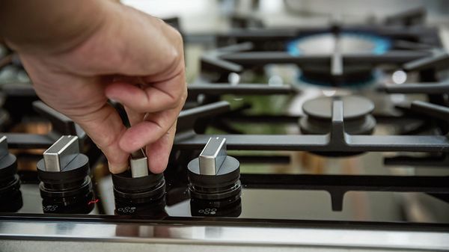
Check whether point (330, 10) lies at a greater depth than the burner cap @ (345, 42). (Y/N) Y.
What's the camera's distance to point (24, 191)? 57.0 cm.
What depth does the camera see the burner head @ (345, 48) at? 79.8 cm.
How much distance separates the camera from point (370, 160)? 60.4 cm.
